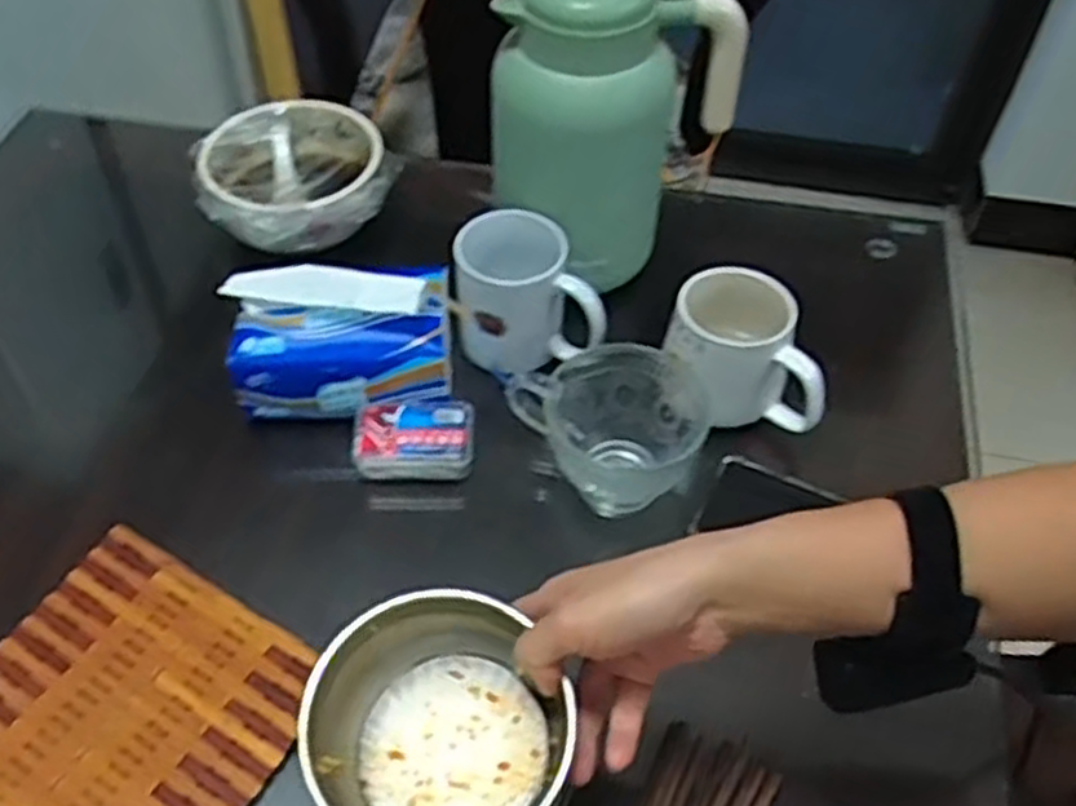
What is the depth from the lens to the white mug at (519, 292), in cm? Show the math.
Opposite edges: (516, 208), (516, 376)
Actual size across the view ≈ 12.9 cm
Size in the image = 376 - 208 = 168 px
Focal length ≈ 1000 px
Distance = focal length · actual size / size in the image = 1000 · 12.9 / 168 = 76.8 cm
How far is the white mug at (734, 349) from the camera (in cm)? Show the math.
Opposite edges: (733, 265), (733, 429)
Actual size across the view ≈ 12.1 cm
Size in the image = 429 - 265 = 164 px
Distance = focal length · actual size / size in the image = 1000 · 12.1 / 164 = 73.8 cm
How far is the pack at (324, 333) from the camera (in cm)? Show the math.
Opposite edges: (227, 345), (451, 344)
Actual size across the view ≈ 16.5 cm
Size in the image = √((451 - 227)² + (345 - 344)²) = 224 px
Distance = focal length · actual size / size in the image = 1000 · 16.5 / 224 = 73.7 cm
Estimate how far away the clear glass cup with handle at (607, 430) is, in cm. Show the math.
Opposite edges: (571, 357), (676, 488)
Actual size across the view ≈ 11.6 cm
Size in the image = √((676 - 571)² + (488 - 357)²) = 168 px
Distance = focal length · actual size / size in the image = 1000 · 11.6 / 168 = 69.0 cm
